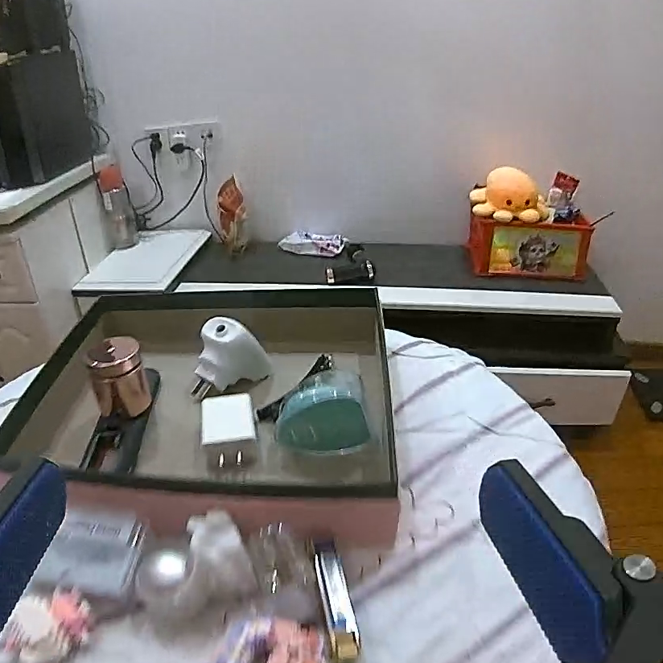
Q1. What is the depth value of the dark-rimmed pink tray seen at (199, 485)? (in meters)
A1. Approximately 0.277m

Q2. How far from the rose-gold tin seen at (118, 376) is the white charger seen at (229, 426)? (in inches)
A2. Approximately 3.8in

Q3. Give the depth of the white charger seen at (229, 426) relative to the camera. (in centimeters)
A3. Approximately 35.9cm

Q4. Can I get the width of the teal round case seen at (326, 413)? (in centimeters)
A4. Approximately 6.3cm

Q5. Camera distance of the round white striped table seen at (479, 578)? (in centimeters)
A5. Approximately 25.1cm

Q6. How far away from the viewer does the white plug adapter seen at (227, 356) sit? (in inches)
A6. Approximately 16.2in

